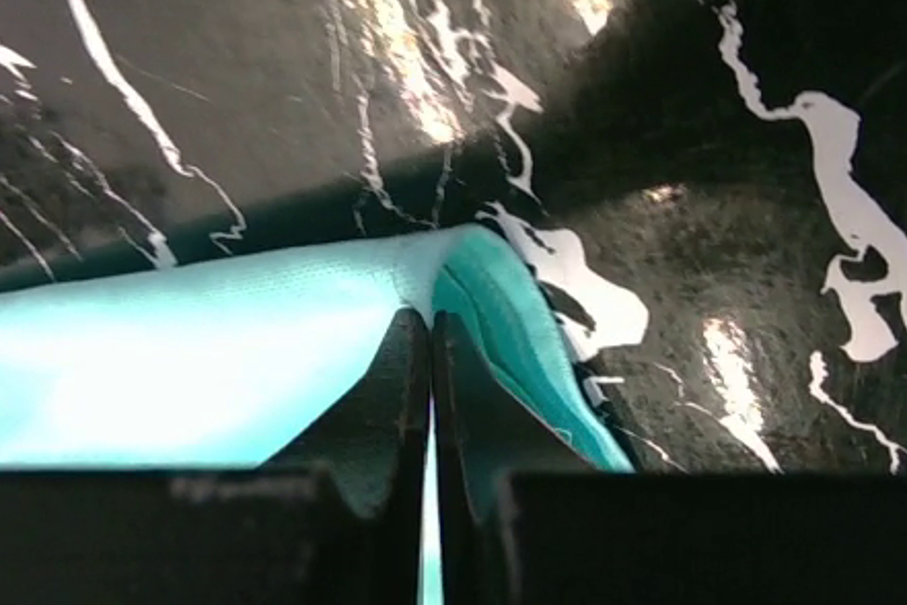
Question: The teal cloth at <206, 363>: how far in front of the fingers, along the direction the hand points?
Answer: About 3.8 cm

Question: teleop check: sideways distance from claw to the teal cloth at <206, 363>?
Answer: Left 6.5 cm

